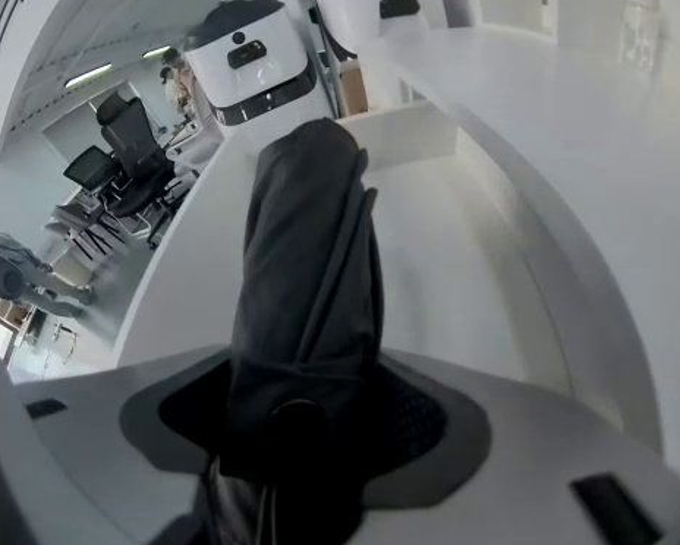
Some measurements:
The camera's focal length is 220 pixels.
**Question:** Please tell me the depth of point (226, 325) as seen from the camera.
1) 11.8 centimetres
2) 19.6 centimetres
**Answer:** 2)

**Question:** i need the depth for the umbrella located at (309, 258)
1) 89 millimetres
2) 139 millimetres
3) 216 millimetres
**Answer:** 1)

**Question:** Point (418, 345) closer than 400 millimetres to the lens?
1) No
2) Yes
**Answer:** 2)

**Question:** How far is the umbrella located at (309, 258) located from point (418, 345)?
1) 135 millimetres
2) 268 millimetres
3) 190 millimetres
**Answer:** 1)

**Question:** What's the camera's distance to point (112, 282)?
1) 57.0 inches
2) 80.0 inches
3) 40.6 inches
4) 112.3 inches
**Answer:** 1)

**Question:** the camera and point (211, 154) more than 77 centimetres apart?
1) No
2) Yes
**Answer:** 2)

